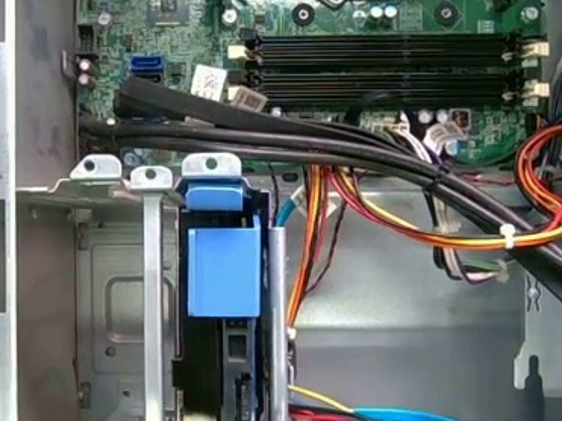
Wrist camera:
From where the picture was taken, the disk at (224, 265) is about 17.5 centimetres away.
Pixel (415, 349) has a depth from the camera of 33.8 centimetres.
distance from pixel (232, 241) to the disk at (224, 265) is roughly 0.7 centimetres
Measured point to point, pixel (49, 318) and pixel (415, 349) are 19.6 centimetres apart.
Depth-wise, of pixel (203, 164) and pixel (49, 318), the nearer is pixel (203, 164).
